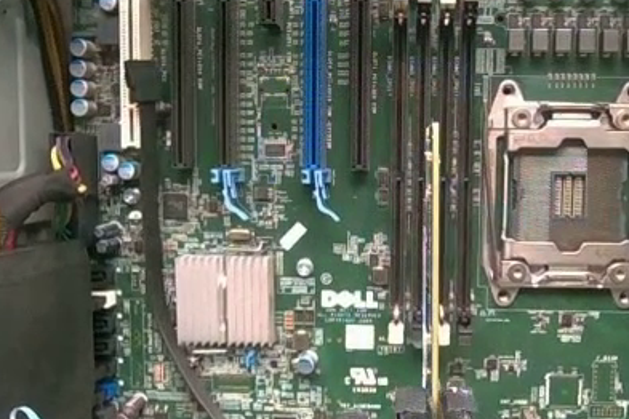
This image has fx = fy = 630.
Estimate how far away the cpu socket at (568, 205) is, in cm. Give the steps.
True span ≈ 8.3 cm
Edge pixels: (568, 103), (568, 287)
Apparent span = 287 - 103 = 184 px
Depth = focal length · true span / apparent span = 630 · 8.3 / 184 = 28.4 cm
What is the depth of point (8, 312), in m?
0.220
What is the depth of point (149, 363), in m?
0.304
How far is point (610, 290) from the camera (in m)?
0.290
